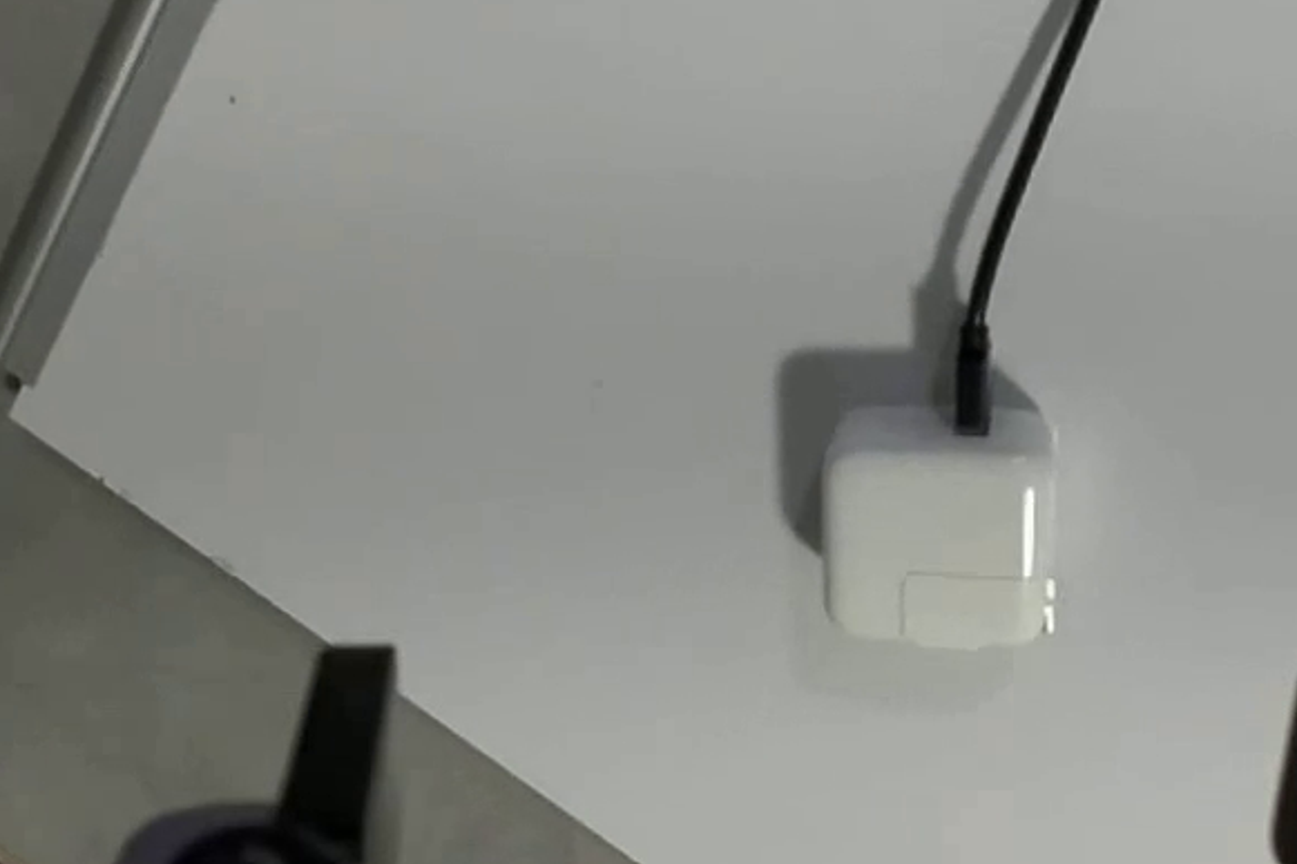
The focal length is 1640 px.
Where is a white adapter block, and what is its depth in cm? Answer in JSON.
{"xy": [940, 496], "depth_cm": 32.6}
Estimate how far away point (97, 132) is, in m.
0.37
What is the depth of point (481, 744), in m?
0.43
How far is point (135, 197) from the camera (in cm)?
39.0
